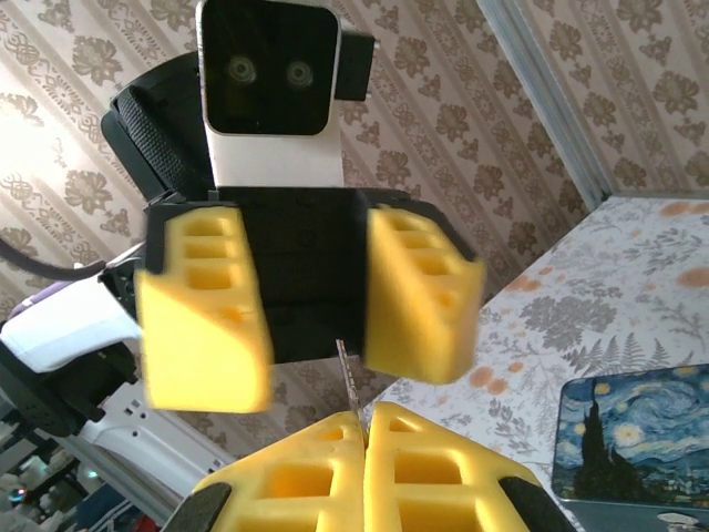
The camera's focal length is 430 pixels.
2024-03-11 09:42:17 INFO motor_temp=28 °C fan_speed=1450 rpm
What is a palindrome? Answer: A palindrome is a word or phrase that reads the same forwards and backwards.
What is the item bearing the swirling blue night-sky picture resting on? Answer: It is resting on a light surface covered with a botanical print.
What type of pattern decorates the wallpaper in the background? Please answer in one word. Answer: Floral
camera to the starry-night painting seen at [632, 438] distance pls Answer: Measured from the camera, the starry-night painting seen at [632, 438] is 353 mm away.
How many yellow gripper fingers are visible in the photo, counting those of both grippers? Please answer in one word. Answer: Four
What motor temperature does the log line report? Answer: 28 °C
